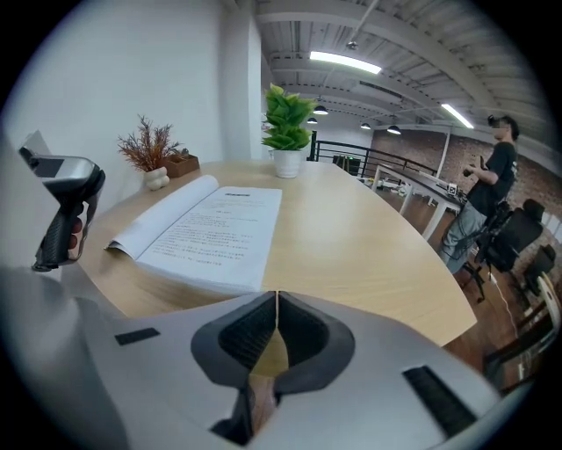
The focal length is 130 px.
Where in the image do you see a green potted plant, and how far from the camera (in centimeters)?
[289,133], 36.3 centimeters

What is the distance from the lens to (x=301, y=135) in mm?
360

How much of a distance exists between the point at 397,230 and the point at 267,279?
25.9 cm

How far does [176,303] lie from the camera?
10.4 centimetres

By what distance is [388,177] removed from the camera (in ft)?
10.874

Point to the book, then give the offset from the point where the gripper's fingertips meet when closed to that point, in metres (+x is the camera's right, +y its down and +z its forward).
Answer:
(212, 224), offset (-0.096, -0.056, 0.088)

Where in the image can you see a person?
(492, 194)

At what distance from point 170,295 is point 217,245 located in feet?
0.259

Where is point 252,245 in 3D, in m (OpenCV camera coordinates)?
(-0.031, 0.023, 0.158)

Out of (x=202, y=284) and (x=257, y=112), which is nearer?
(x=202, y=284)

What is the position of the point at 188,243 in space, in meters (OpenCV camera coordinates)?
(-0.121, 0.022, 0.158)

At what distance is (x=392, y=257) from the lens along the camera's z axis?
158 mm

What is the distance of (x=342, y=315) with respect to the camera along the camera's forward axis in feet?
0.214

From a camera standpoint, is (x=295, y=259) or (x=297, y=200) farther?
(x=297, y=200)

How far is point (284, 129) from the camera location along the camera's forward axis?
35.9 centimetres

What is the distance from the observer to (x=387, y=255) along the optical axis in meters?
0.161

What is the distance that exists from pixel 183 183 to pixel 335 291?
1.934 feet

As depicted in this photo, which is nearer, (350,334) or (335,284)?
(350,334)

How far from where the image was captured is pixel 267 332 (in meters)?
0.090

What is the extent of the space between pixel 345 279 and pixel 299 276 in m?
0.054
